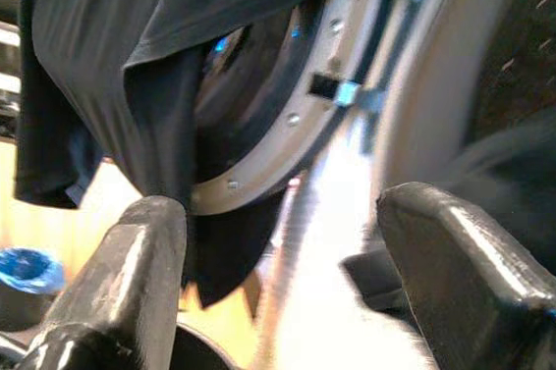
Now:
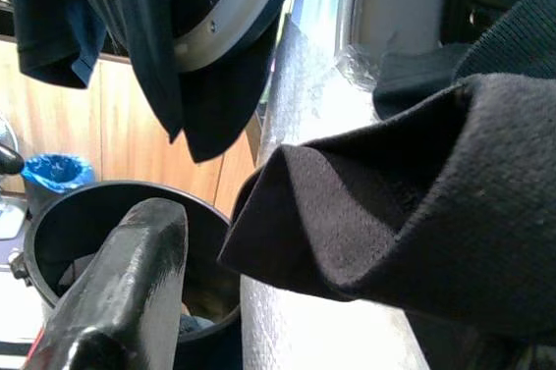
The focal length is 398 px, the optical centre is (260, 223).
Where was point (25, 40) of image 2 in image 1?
[23, 170]
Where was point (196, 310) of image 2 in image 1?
out of view
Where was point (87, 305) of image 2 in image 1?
on the gripper
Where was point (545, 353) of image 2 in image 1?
on the gripper
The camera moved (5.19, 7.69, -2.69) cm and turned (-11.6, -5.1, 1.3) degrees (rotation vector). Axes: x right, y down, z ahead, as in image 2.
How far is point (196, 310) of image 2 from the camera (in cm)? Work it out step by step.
Same point in image 1: out of view, so can't triangulate
Depth ~ 65.6 cm
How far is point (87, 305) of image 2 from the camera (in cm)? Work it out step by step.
Same point in image 1: it moves with the camera, so can't triangulate
Depth ~ 5.9 cm
